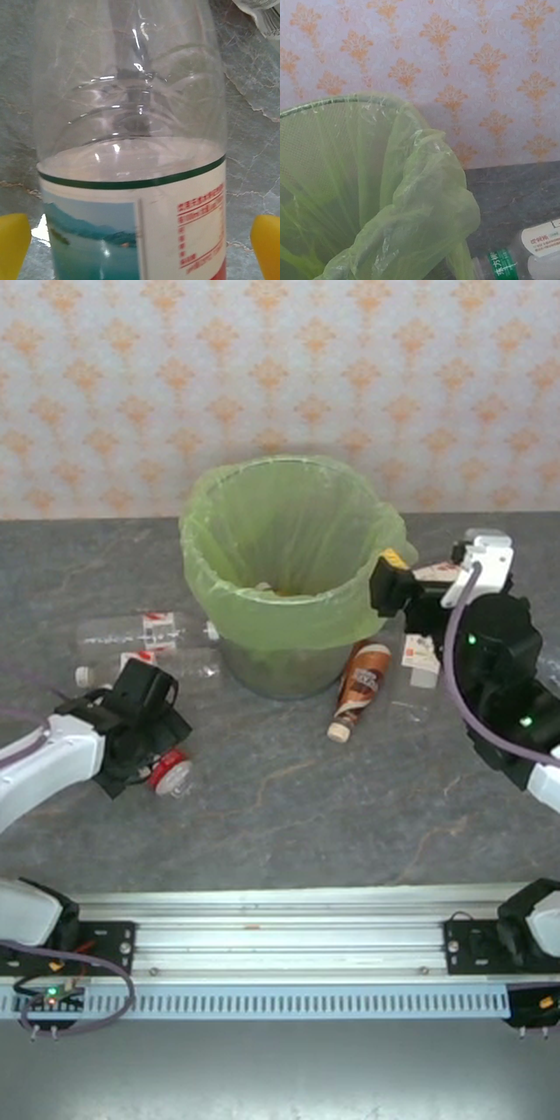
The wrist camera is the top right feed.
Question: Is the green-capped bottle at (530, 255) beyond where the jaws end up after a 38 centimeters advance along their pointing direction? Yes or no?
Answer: No.

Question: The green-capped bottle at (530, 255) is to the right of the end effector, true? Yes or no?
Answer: Yes.

